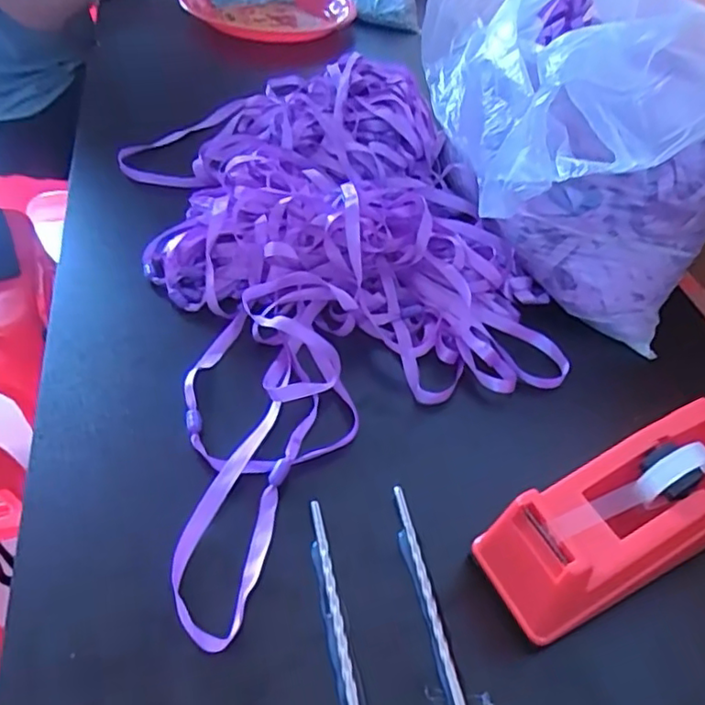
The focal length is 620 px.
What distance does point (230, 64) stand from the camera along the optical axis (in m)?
0.933

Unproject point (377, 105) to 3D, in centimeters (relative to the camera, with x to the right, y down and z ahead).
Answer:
(2.4, -22.9, 57.5)

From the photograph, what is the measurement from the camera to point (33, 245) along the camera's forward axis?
3.158ft

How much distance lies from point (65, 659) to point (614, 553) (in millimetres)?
260

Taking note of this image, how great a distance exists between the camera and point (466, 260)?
462 mm

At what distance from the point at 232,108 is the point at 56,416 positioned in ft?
1.286

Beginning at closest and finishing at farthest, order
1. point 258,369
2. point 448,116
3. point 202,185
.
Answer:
point 258,369, point 448,116, point 202,185

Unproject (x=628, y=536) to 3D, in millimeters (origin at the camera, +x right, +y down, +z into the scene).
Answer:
(134, 89, 290)

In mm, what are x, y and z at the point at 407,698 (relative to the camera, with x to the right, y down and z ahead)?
(26, 160, 282)

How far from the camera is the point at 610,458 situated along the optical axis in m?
0.315

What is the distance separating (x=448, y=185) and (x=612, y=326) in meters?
0.188

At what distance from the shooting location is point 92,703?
27.6 centimetres

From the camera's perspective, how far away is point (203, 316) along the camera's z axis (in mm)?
453

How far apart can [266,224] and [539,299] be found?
0.727ft

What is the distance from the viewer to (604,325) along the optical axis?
18.47 inches

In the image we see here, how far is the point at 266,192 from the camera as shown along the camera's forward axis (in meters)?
0.470

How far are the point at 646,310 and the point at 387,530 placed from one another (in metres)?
0.279

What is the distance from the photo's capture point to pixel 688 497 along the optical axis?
29.5cm

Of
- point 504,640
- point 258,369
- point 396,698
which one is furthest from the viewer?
point 258,369

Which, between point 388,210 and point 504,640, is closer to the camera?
point 504,640

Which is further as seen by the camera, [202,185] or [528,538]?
[202,185]

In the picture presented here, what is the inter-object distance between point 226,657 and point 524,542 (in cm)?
15.0

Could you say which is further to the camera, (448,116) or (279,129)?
(279,129)
